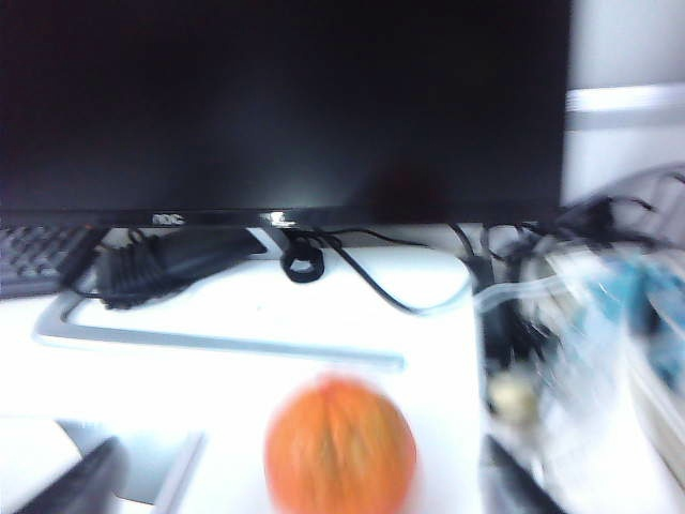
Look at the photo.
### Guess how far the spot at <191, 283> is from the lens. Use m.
It's 0.441 m away.

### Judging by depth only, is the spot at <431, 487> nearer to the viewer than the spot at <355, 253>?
Yes

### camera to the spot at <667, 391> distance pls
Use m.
The camera is 0.320 m from the spot at <667, 391>.

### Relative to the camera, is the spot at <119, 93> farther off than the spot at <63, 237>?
No

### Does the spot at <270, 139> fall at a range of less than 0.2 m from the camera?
No

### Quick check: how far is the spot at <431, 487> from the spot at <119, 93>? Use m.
My estimate is 0.309 m.

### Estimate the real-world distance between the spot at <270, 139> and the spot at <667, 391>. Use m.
I'd say 0.308 m.

